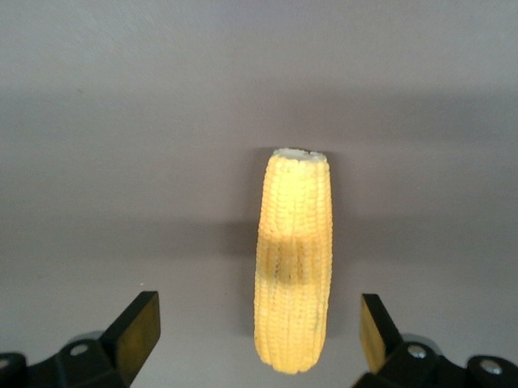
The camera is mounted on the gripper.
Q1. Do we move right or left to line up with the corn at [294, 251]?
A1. right

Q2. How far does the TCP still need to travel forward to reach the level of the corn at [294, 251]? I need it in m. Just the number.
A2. 0.036

